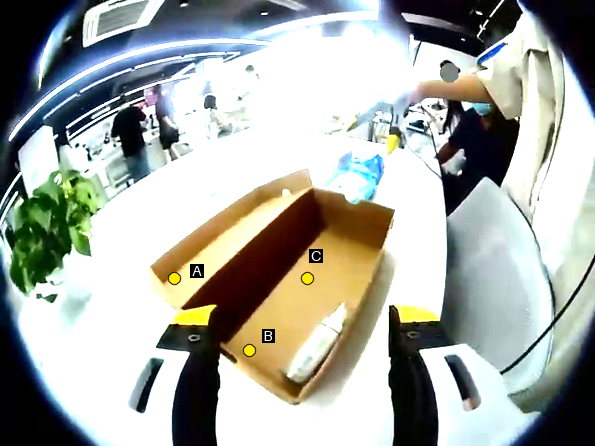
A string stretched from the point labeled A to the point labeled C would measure 23.2 cm.
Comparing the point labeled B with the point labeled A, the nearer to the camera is the point labeled B.
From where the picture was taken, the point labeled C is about 30.1 cm away.
